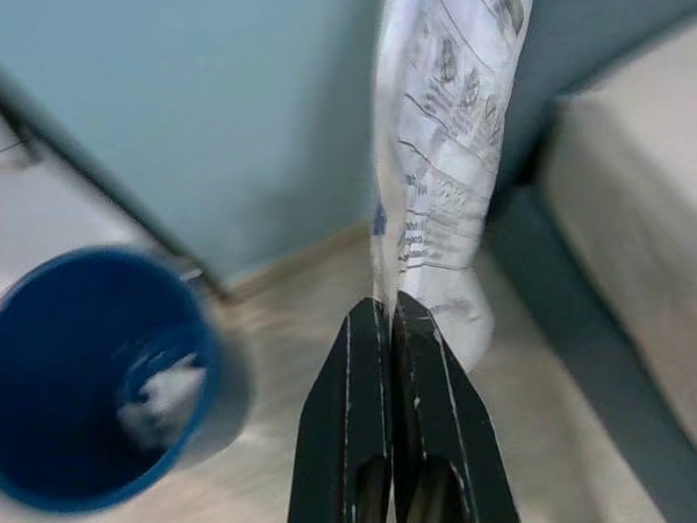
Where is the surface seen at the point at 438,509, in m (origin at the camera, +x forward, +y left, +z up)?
(0.066, -0.013, -0.035)

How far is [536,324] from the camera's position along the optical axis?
84.0cm

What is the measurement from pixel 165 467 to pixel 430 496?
458mm

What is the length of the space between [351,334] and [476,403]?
2.4cm

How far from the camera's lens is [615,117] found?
0.461m

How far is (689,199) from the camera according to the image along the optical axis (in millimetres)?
413

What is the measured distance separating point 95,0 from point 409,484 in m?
0.375

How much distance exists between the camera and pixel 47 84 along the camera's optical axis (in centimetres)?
35.6

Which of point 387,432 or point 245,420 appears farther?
point 245,420

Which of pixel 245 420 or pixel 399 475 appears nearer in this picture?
pixel 399 475

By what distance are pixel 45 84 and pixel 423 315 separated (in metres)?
0.388

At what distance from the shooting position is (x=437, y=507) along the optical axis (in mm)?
66

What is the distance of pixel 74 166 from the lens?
17.20 inches

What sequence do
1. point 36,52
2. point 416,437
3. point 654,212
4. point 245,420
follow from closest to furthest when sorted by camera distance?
point 416,437 < point 36,52 < point 654,212 < point 245,420

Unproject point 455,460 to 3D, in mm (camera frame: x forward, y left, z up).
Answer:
(64, -15, -27)

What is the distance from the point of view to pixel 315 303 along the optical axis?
83.5 centimetres

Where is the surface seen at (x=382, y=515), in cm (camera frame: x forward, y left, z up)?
(6.8, -0.5, -3.7)

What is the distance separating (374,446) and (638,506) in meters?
0.840

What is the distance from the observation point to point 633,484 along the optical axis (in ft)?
2.349

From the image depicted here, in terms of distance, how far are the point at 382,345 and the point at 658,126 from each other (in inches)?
18.74

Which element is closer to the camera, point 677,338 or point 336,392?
point 336,392

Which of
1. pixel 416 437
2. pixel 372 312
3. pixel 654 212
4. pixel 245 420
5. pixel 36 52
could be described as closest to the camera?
pixel 416 437

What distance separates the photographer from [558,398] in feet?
2.597
